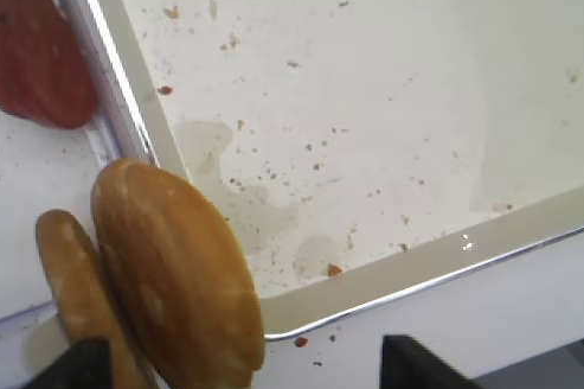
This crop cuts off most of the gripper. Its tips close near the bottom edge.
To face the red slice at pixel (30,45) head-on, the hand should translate 6.7 centimetres to the left and 6.1 centimetres up.
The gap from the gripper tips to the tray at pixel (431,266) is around 14.5 centimetres.
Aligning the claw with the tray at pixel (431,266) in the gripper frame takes 7.9 centimetres to the right and 2.7 centimetres down.
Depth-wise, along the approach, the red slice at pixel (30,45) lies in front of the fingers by 9.2 centimetres.
